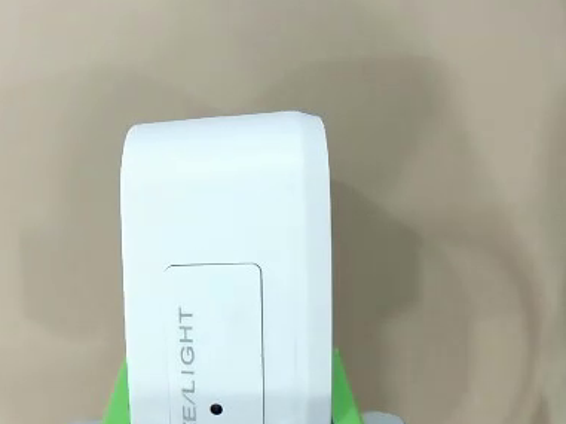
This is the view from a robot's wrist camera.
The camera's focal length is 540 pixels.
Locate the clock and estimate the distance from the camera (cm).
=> (225, 360), 11 centimeters
